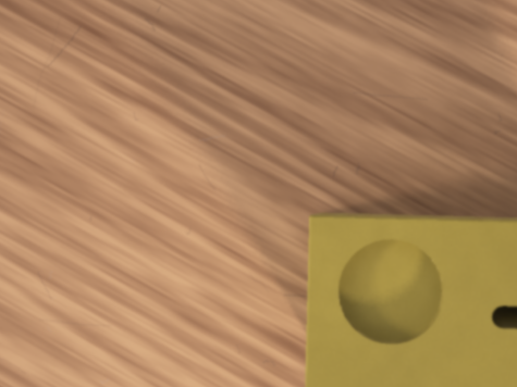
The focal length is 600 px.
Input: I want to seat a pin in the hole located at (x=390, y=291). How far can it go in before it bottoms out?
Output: ~0.4 cm
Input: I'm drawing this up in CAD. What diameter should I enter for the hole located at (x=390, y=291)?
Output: ~2.7 cm
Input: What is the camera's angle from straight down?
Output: ~9°
